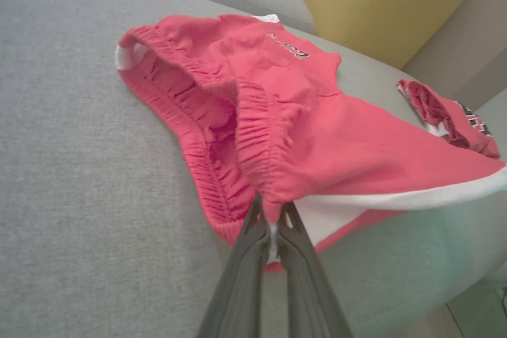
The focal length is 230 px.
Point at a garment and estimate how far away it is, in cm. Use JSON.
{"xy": [454, 122], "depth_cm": 35.9}
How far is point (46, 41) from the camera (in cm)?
17.1
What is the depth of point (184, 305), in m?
0.133
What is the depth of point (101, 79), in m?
0.172
